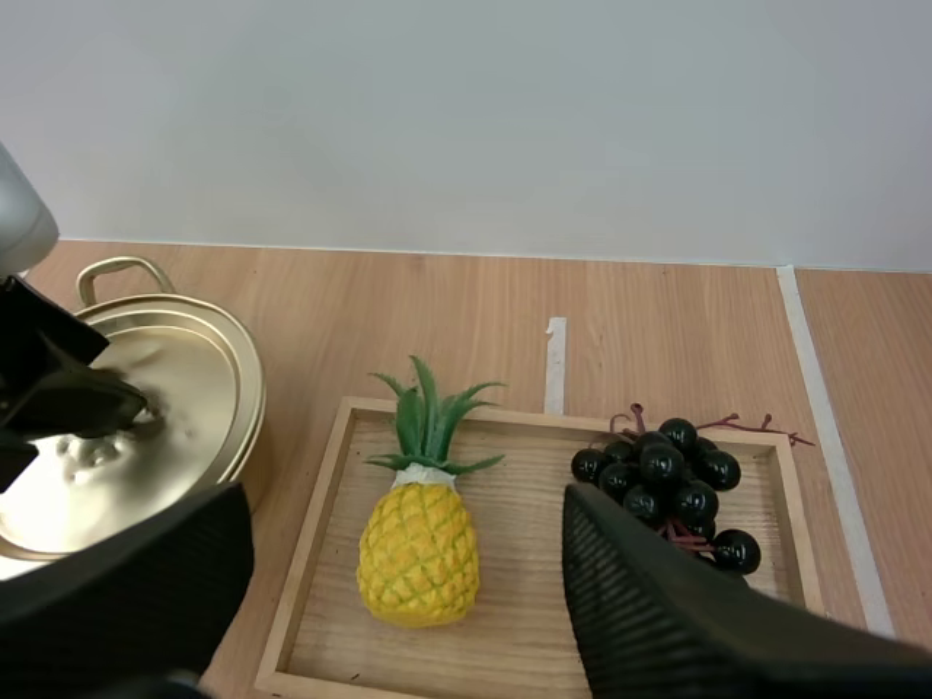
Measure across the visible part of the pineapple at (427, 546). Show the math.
True size ~ 10.8 cm
Edges: (420, 626), (440, 401)
Size in pixels = sqrt((440 - 420)**2 + (626 - 401)**2) = 226 px
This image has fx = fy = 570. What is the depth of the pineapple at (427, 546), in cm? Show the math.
Depth = focal length * true size / size in pixels = 570 * 10.8 / 226 = 27.2 cm
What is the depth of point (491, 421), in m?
0.33
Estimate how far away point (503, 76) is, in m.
0.32
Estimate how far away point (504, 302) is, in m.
0.41
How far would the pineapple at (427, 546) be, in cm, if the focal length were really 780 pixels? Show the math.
Depth = focal length * true size / size in pixels = 780 * 10.8 / 226 = 37.3 cm
